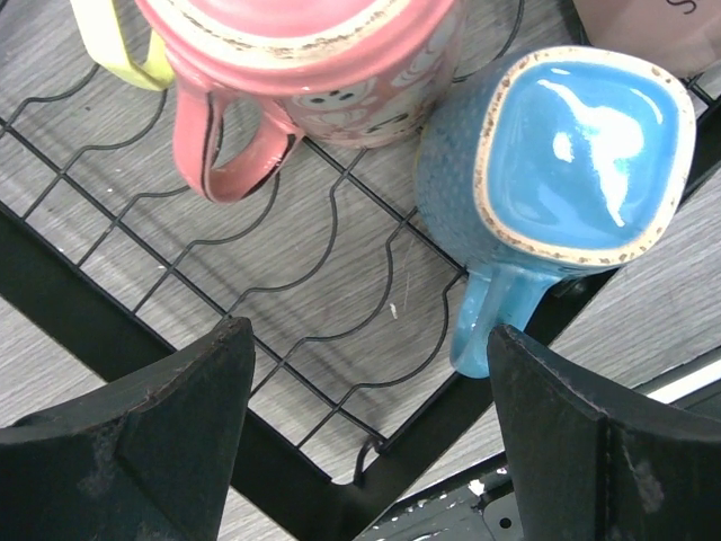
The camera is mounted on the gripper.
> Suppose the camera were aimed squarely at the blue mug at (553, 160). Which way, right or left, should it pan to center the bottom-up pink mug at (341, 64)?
left
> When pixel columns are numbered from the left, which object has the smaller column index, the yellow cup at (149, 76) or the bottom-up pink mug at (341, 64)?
the yellow cup
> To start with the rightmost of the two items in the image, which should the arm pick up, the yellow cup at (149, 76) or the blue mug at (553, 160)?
the blue mug
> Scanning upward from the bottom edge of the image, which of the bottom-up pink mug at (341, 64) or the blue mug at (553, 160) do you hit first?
the blue mug
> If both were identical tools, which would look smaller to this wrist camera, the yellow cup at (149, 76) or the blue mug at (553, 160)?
the yellow cup
